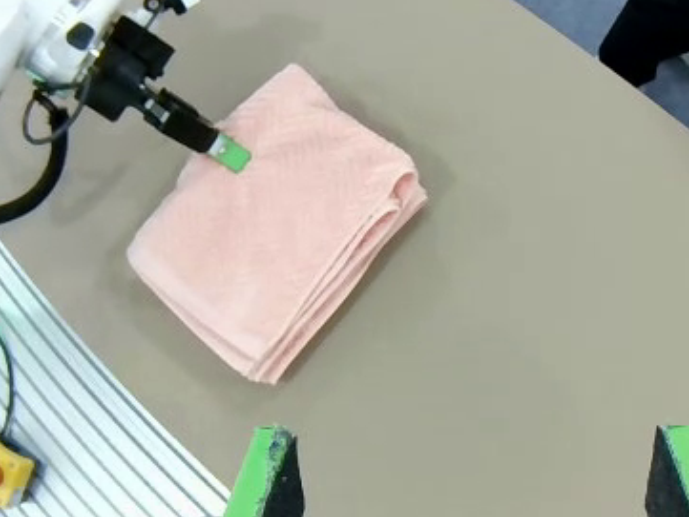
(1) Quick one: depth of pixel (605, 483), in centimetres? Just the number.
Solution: 61.4
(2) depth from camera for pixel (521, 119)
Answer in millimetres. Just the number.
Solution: 699
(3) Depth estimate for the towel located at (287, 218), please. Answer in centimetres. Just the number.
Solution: 66.0
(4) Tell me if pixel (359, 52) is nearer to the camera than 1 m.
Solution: yes
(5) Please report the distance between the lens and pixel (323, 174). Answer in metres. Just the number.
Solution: 0.660
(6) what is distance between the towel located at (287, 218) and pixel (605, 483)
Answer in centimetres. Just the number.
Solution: 40.2
